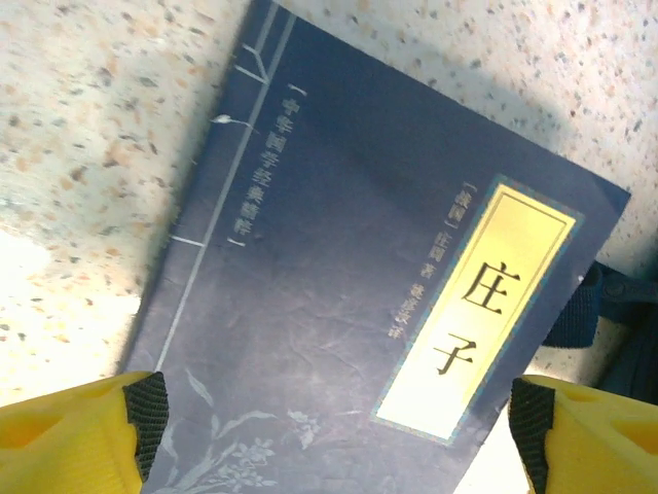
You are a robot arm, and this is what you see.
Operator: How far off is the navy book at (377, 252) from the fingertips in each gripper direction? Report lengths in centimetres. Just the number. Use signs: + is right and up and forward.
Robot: [1.3, 1.3, 4.5]
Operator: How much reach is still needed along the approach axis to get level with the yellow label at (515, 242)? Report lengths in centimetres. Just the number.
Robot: 5.1
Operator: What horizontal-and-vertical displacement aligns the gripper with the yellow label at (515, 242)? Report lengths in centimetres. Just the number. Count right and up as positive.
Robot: [5.9, 1.5]
